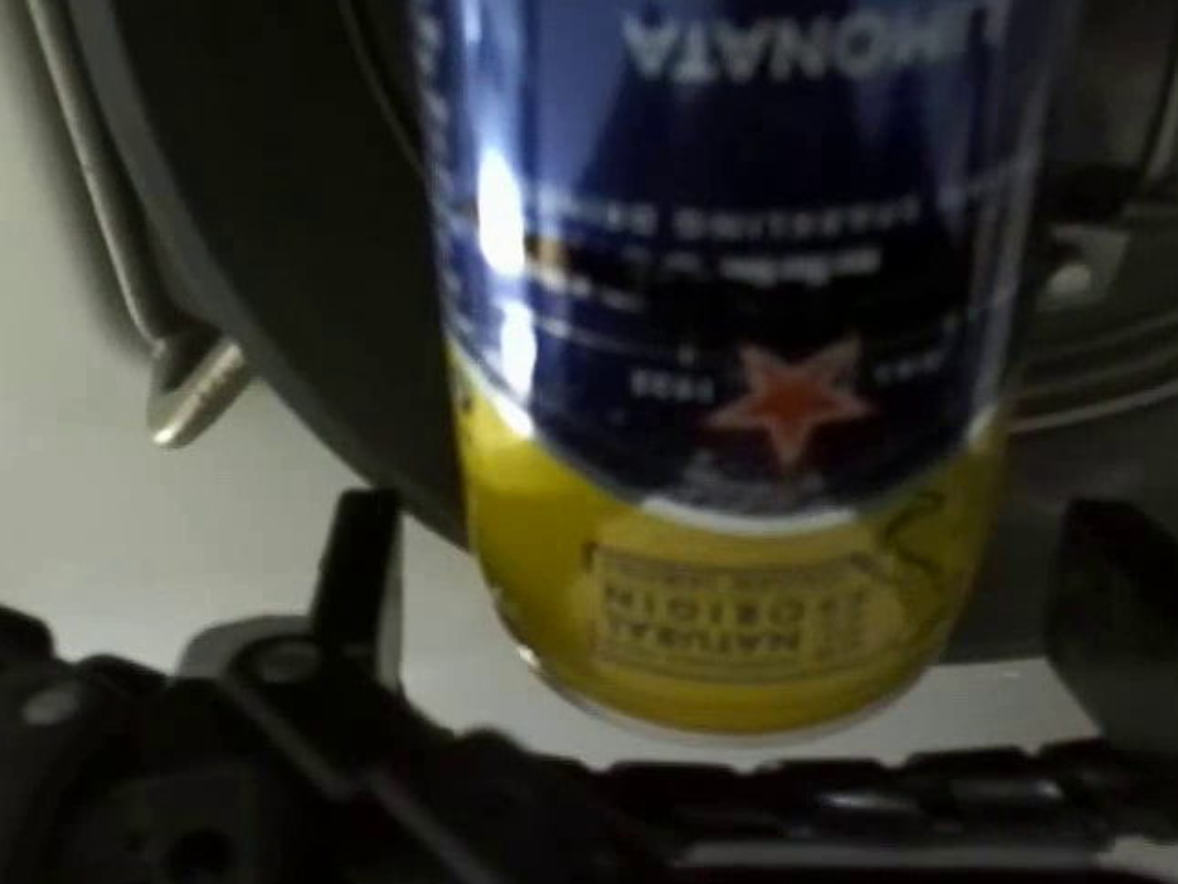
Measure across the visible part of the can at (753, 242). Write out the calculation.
Real size: about 4.9 cm
Edge pixels: (436, 242), (1026, 242)
Size in the image = 1026 - 436 = 590 px
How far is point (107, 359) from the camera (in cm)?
23.5
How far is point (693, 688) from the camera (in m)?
0.132
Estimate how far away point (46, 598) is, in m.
0.262
